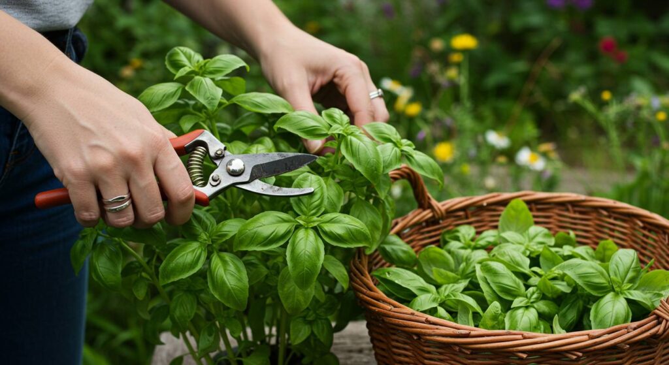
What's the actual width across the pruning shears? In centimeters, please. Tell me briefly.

Approximately 5 centimetres.

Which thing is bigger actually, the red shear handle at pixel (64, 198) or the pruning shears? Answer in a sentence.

The pruning shears are the larger one.

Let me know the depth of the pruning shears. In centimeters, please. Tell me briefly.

80 centimetres from the camera.

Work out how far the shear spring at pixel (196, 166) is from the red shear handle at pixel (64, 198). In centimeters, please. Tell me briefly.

Just about 10 centimetres.

